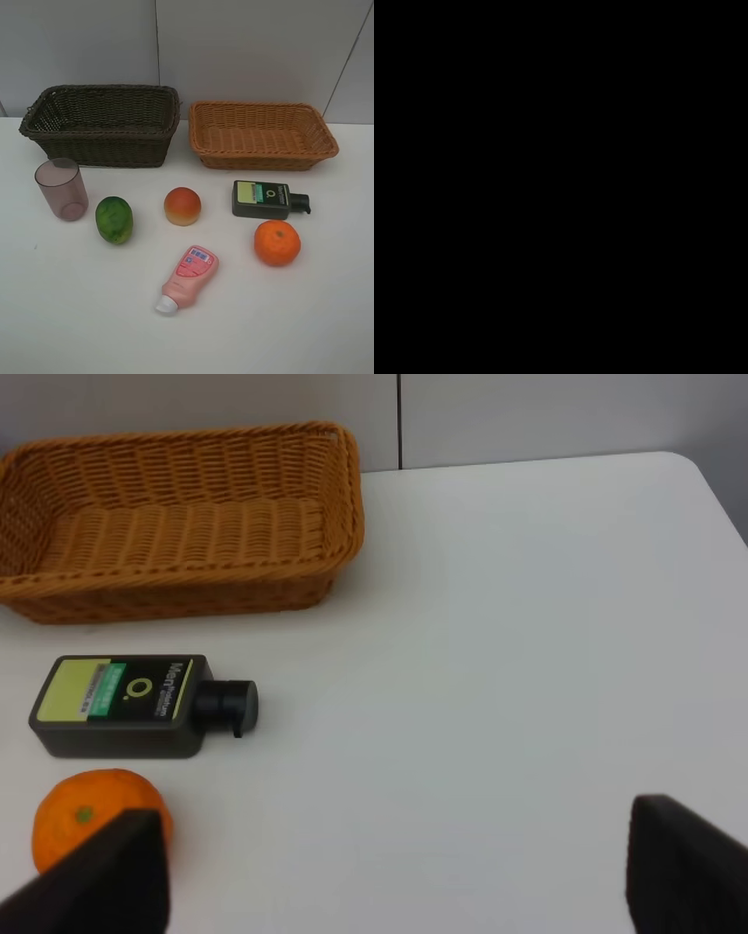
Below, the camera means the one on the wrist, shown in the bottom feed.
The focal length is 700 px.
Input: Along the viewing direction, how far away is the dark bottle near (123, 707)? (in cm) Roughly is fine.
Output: The depth is 43cm.
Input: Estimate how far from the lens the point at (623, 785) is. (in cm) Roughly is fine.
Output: 42cm from the camera.
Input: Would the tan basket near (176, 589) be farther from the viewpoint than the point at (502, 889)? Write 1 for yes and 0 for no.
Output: 1
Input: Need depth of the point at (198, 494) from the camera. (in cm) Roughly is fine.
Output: The depth is 63cm.
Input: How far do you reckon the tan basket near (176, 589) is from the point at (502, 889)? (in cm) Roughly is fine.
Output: Around 30cm.
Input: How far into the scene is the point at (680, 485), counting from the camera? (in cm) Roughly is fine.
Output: I'd estimate 62cm.
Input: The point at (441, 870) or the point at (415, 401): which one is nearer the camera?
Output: The nearer one is the point at (441, 870).
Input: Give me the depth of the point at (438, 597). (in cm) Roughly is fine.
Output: Somewhere near 54cm.
